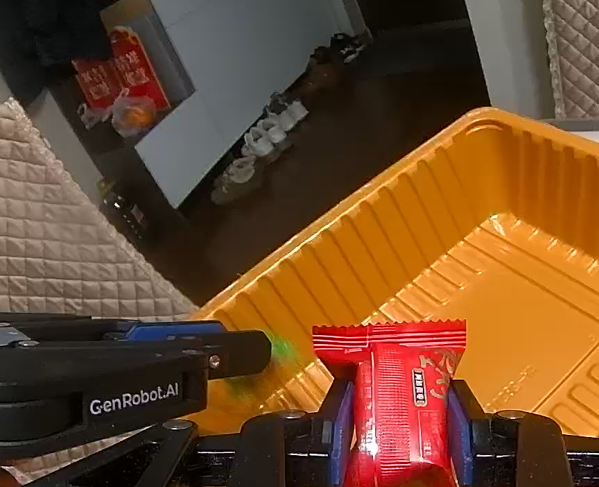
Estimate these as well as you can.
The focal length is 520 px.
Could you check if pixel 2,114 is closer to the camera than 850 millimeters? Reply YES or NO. YES
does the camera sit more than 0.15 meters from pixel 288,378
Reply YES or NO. YES
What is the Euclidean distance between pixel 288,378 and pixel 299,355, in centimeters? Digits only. 1.6
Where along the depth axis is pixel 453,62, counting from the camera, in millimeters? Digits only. 2260
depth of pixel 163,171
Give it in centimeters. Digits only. 201.6
